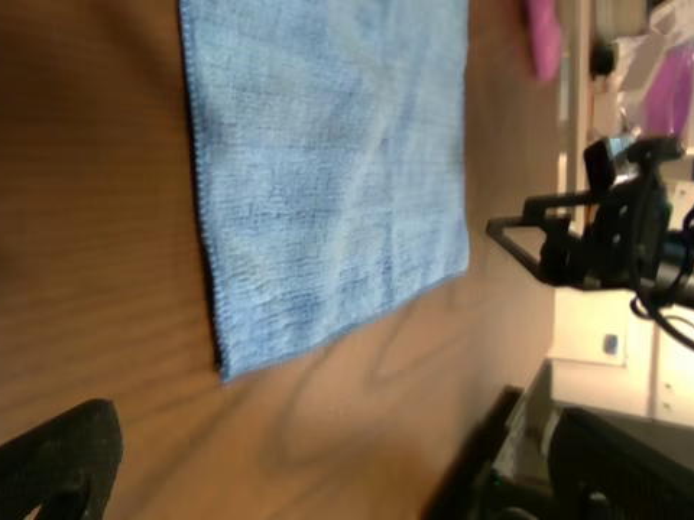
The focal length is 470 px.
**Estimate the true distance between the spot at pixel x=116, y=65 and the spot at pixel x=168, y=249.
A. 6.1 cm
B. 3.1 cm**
A. 6.1 cm

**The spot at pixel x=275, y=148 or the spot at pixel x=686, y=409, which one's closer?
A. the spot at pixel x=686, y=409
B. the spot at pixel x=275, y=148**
B. the spot at pixel x=275, y=148

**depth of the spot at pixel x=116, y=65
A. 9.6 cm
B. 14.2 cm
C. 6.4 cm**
B. 14.2 cm

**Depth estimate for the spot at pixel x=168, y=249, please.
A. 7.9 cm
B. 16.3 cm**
B. 16.3 cm

